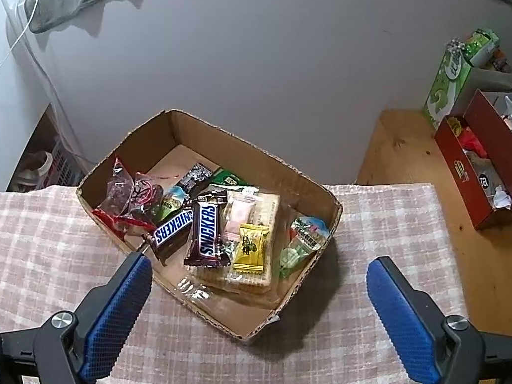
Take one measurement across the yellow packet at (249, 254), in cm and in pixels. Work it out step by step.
Actual size ≈ 4.8 cm
Opposite edges: (247, 273), (254, 224)
Size in the image = √((254 − 247)² + (273 − 224)²) = 49 px
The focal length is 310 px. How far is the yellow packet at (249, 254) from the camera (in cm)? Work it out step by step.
Distance = focal length × actual size / size in the image = 310 × 4.8 / 49 = 30.4 cm
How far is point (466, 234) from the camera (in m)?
0.58
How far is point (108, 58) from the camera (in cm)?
65.3
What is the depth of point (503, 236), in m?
0.57
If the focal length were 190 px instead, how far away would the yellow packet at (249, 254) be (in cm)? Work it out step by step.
Distance = focal length × actual size / size in the image = 190 × 4.8 / 49 = 18.6 cm
